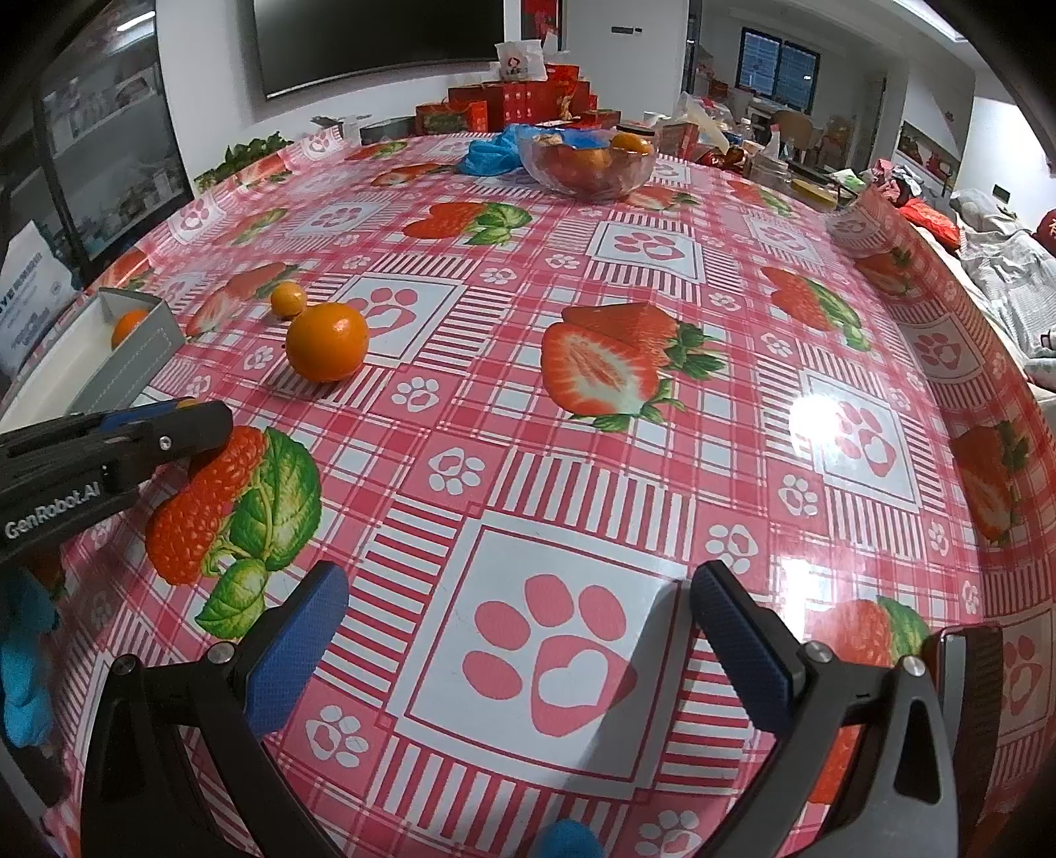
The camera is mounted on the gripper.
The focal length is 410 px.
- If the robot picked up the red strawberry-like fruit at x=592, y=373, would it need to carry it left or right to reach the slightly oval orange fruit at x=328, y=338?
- Left
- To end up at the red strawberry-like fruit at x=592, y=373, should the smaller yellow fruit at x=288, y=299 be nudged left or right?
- Right
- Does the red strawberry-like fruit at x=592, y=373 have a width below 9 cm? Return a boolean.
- True
